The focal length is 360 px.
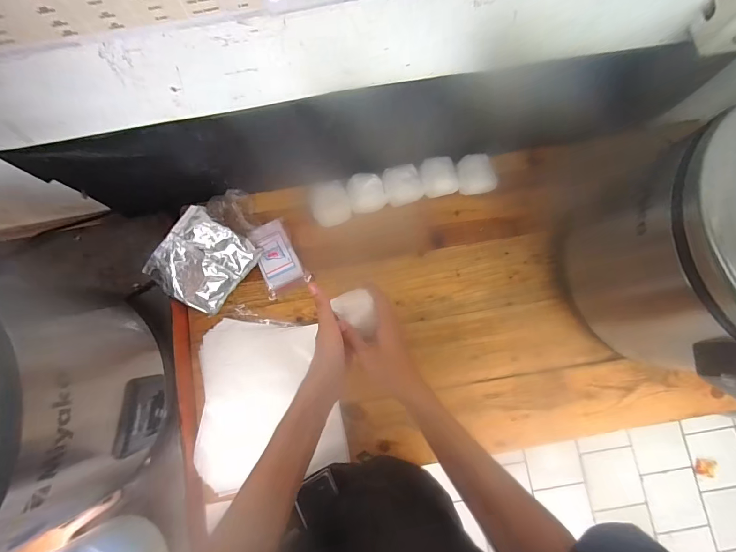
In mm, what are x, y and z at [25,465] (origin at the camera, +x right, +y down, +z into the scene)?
(-357, 198, 380)

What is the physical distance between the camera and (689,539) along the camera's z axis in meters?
1.22

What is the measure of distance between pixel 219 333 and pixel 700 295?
0.74m

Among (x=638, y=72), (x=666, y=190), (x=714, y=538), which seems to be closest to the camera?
(x=666, y=190)

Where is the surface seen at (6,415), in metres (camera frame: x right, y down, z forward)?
(-0.360, 0.139, 0.364)

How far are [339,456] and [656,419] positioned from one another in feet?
1.92

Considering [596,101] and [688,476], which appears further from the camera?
[688,476]

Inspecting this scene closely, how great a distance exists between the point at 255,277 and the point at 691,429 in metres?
1.52

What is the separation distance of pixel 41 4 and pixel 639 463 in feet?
5.84

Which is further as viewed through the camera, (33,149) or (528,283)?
(528,283)

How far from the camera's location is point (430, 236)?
73.0cm

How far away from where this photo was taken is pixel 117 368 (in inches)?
25.42

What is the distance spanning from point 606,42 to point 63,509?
106.9 cm

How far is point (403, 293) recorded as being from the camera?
0.72 meters

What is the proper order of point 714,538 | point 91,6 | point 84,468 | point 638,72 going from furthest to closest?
point 714,538 → point 638,72 → point 84,468 → point 91,6

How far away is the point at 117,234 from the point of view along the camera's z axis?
0.68 m

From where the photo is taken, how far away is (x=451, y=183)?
73.2cm

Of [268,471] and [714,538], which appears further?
[714,538]

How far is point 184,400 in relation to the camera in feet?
2.19

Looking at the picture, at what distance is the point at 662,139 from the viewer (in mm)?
631

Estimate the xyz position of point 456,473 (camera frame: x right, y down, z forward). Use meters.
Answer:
(0.101, 0.227, 0.417)

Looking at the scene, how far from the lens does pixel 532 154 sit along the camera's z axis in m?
0.78

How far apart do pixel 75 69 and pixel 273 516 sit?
54.1 cm
